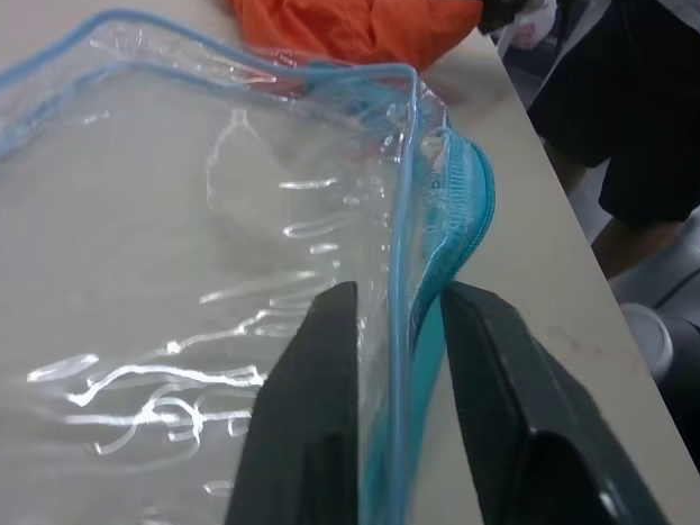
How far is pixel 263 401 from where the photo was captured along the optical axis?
2.50 inches

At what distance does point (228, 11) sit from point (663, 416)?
38.1 cm

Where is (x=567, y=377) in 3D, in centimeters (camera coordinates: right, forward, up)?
(3.2, 6.5, -1.7)

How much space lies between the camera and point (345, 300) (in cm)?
8.7

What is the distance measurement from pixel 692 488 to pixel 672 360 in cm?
20.6

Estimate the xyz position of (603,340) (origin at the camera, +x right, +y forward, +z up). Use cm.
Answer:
(11.2, 19.3, -3.4)

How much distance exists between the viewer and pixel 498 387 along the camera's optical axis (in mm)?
65

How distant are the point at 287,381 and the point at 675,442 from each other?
172 mm

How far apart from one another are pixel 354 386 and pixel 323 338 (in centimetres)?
1.1

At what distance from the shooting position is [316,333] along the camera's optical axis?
74 millimetres

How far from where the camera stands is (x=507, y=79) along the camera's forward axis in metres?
0.447

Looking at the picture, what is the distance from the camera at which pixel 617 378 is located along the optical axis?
17.9 cm

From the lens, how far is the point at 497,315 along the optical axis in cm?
7.7

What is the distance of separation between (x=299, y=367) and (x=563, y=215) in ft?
0.775

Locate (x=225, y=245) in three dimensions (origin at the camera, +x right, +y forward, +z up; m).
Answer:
(-0.049, 0.174, 0.007)

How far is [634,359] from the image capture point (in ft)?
0.620

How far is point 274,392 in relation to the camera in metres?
0.064
